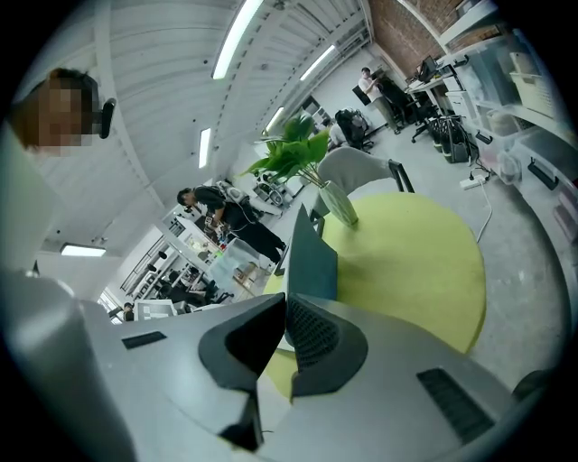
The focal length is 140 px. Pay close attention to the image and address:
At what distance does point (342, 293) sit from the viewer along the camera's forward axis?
229mm

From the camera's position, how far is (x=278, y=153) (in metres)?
0.220

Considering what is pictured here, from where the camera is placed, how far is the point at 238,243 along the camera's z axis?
1674 millimetres

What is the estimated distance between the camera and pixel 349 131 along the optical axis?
2.213 meters

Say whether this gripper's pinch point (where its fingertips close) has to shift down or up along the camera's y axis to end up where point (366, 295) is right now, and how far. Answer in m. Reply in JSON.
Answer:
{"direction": "down", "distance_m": 0.058}

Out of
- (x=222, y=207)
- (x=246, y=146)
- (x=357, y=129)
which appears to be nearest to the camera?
(x=222, y=207)

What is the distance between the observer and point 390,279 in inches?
7.09

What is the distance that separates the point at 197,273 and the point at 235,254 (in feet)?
8.446

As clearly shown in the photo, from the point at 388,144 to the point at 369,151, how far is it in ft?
1.884

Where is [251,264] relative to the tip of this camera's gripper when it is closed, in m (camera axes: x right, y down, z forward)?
(-0.474, 0.435, 1.663)

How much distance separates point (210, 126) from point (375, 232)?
12.473 ft

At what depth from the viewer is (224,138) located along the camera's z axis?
3349 mm

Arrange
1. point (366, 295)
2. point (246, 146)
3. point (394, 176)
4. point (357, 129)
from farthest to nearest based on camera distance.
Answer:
point (246, 146), point (357, 129), point (394, 176), point (366, 295)

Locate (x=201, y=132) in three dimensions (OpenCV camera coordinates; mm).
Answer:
(-1553, -1756, 1936)

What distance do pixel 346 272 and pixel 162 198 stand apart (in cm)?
470.4

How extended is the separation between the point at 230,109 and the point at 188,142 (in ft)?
4.069

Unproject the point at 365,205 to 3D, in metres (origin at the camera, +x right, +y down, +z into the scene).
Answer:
(0.223, -0.067, 0.358)

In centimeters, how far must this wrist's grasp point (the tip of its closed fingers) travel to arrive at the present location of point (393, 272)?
19.5

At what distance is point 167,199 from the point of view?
3.354m

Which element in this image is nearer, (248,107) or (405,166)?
(405,166)

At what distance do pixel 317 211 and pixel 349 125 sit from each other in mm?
2562

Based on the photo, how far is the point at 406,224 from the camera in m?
0.218

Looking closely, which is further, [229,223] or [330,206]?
[229,223]

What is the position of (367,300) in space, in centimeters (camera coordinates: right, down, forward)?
(12.8, 11.7, 18.7)

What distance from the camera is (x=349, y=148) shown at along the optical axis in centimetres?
69.3

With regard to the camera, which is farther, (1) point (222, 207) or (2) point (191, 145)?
(2) point (191, 145)

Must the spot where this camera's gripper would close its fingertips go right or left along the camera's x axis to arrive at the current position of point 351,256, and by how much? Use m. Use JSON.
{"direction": "right", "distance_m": 0.146}
